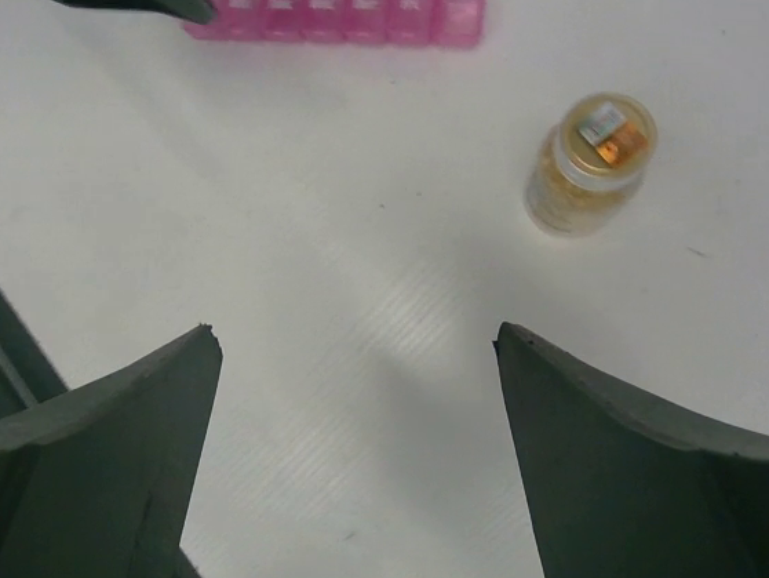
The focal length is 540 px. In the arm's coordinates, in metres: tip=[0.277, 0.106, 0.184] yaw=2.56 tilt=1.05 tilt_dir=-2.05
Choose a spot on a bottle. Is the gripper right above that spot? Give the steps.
Bottle: at (596, 156)
Going straight down, the gripper lands at: (418, 350)
Gap right in the picture ≈ 0.085 m
Gap up in the picture ≈ 0.078 m
Picture right, in the arm's axes = (cos(yaw), sin(yaw)) = (cos(2.56), sin(2.56)) = (-0.836, 0.549)
Picture up, in the arm's axes = (-sin(yaw), cos(yaw)) = (-0.549, -0.836)
Move = gap right × picture right + gap up × picture up = 0.085 × (-0.836, 0.549) + 0.078 × (-0.549, -0.836) = (-0.114, -0.019) m
Goal = tip + move = (0.277, 0.106) + (-0.114, -0.019) = (0.163, 0.087) m
Length of the move = √((-0.114)² + (-0.019)²) = 0.116 m
Lined up (within 0.02 m)? 0.116 ≥ 0.02, so no
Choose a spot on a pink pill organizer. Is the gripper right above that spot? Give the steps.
Pink pill organizer: at (363, 11)
Going straight down, the gripper lands at: (418, 350)
Gap right in the picture ≈ -0.028 m
Gap up in the picture ≈ 0.209 m
Picture right, in the arm's axes = (cos(yaw), sin(yaw)) = (cos(2.56), sin(2.56)) = (-0.836, 0.549)
Picture up, in the arm's axes = (-sin(yaw), cos(yaw)) = (-0.549, -0.836)
Move = gap right × picture right + gap up × picture up = -0.028 × (-0.836, 0.549) + 0.209 × (-0.549, -0.836) = (-0.091, -0.190) m
Goal = tip + move = (0.277, 0.106) + (-0.091, -0.190) = (0.186, -0.084) m
Length of the move = √((-0.091)² + (-0.190)²) = 0.211 m
Lined up (within 0.02 m)? 0.211 ≥ 0.02, so no
